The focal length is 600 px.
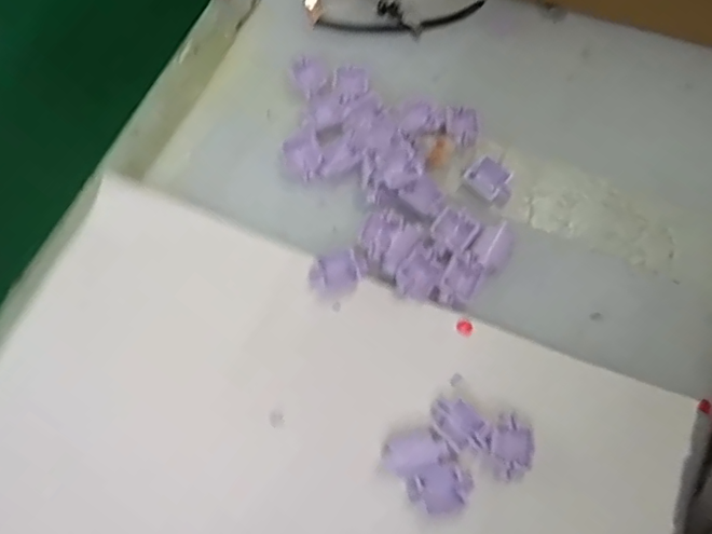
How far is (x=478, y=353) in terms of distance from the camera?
0.296m

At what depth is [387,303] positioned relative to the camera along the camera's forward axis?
30.2 cm

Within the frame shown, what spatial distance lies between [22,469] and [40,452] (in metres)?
0.011

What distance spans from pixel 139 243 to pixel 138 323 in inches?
1.68

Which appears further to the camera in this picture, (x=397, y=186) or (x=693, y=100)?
(x=693, y=100)

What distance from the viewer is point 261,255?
31.3cm

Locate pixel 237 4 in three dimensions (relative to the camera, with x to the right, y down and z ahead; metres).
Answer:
(-0.076, -0.167, 0.380)

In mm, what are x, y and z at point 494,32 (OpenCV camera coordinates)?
(82, -139, 361)

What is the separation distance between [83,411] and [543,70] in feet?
1.046

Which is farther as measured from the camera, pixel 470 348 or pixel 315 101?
pixel 315 101

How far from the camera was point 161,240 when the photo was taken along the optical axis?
31.5 centimetres

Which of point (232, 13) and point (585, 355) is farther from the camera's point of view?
point (232, 13)

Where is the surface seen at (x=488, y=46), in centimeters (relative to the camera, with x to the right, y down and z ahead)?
(7.8, -13.0, 35.8)

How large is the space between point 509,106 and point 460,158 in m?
0.049

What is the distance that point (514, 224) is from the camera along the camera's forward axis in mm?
321

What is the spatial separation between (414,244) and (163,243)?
0.436 ft

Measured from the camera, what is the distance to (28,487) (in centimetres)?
28.5

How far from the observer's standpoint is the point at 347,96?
33.3 centimetres

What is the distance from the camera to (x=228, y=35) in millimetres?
372

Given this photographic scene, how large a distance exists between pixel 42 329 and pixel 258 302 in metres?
0.116

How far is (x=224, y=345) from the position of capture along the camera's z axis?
0.314 metres
